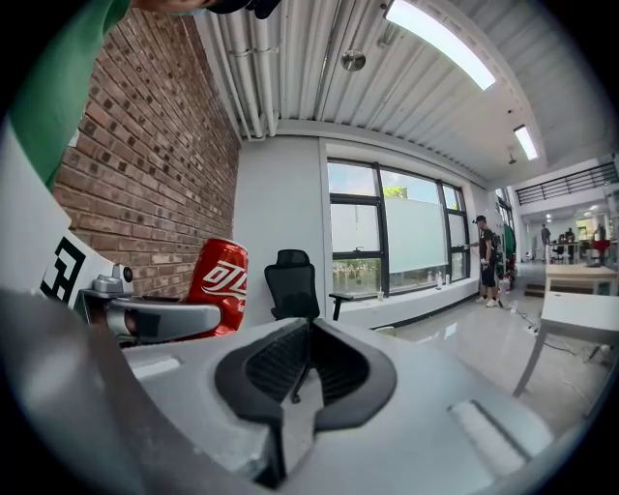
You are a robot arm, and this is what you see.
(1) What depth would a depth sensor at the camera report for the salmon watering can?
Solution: This photo doesn't show any salmon watering can.
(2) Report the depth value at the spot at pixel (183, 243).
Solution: Approximately 0.72 m.
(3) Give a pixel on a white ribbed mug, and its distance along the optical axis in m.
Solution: This image doesn't seem to have a white ribbed mug in it.
